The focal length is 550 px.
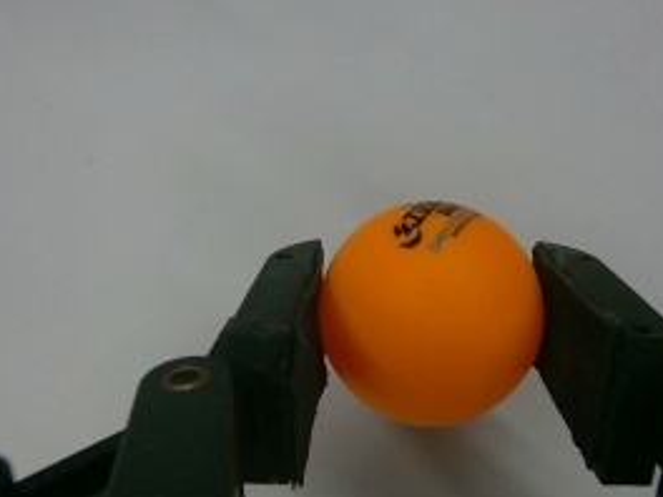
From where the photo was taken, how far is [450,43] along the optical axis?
18.9 cm

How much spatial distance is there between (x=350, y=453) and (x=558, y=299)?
6.8cm

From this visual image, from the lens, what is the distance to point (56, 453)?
0.436 ft

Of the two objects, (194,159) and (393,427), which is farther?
(194,159)

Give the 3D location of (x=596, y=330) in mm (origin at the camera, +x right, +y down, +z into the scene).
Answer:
(36, 11, 70)

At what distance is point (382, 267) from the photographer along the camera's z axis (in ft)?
0.257

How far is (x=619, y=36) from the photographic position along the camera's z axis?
7.36 inches

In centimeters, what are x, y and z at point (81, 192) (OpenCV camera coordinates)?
(-7.3, -1.7, 16.7)

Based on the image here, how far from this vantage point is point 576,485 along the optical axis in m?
0.121

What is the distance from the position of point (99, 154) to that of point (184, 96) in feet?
0.106

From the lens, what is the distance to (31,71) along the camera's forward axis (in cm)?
19.1

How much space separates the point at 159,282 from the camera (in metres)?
0.152

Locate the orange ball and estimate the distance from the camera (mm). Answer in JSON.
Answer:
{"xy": [430, 317], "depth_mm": 75}

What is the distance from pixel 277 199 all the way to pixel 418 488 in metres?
0.087

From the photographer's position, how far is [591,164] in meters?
0.162

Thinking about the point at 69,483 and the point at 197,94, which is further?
the point at 197,94

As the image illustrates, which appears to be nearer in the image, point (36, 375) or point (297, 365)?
point (297, 365)

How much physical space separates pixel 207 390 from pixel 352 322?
24 mm
